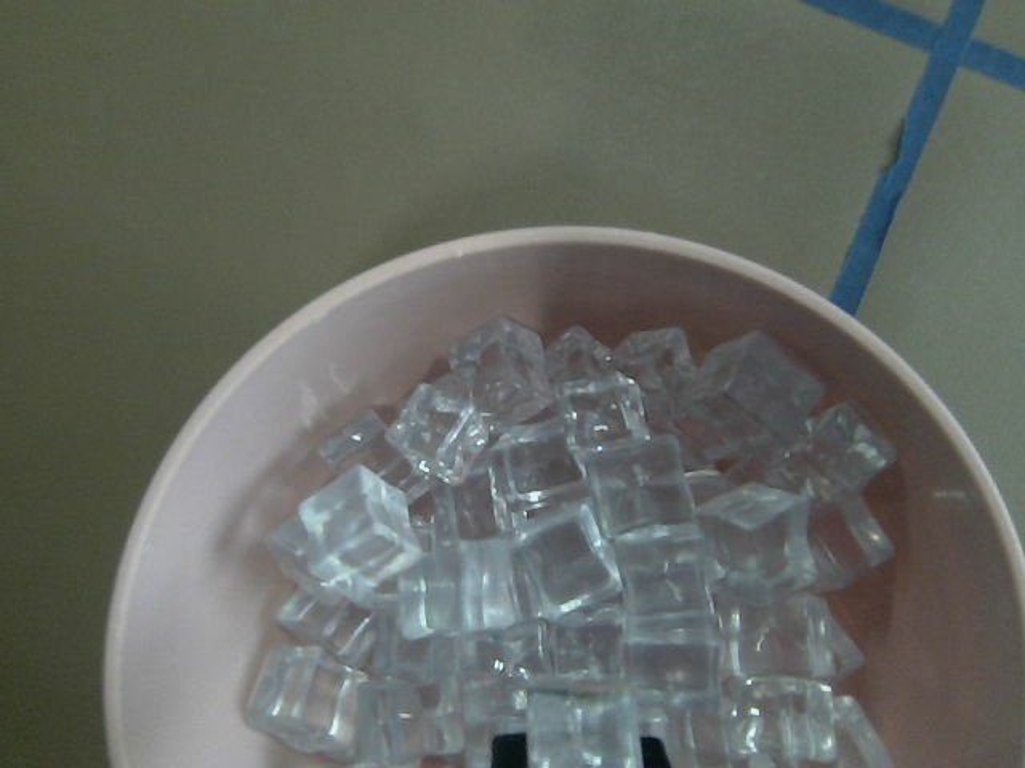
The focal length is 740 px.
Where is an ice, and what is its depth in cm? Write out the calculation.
Position in the image: (500, 359)
Edge pixels: (480, 328), (533, 414)
Size in pixels = √((533 - 480)² + (414 - 328)²) = 101 px
Actual size ≈ 2.8 cm
Distance from the camera = focal length × actual size / size in pixels = 740 × 2.8 / 101 = 20.5 cm
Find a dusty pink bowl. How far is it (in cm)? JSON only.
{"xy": [937, 624], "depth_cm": 18.0}
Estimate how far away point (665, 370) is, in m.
0.20
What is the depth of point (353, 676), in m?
0.21
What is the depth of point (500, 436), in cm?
20.4
